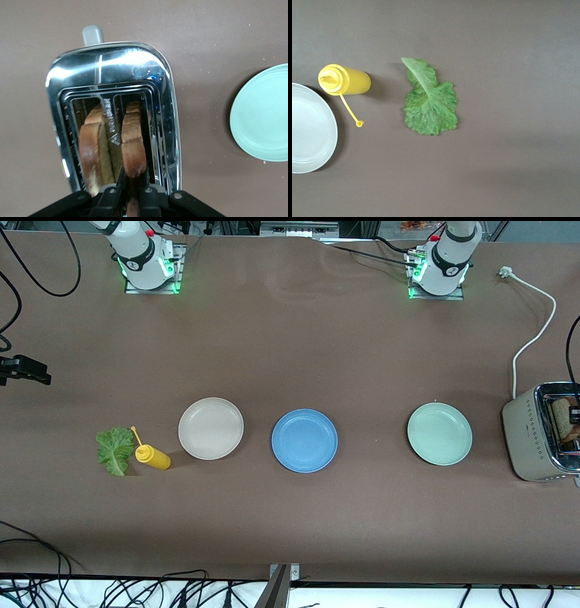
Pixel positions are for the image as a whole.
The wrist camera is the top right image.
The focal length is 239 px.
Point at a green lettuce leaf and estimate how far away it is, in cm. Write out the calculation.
Position in the image: (430, 103)
Opposite edges: (429, 65), (431, 135)
Apparent span = √((431 - 429)² + (135 - 65)²) = 70 px
Physical span ≈ 14.4 cm
Depth = focal length × physical span / apparent span = 239 × 14.4 / 70 = 49.2 cm
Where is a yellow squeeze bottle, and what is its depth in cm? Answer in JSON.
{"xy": [345, 81], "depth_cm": 36.8}
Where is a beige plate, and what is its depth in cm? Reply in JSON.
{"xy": [292, 127], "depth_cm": 52.2}
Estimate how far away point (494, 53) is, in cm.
48.1
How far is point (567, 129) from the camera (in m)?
0.510
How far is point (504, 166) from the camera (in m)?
0.533
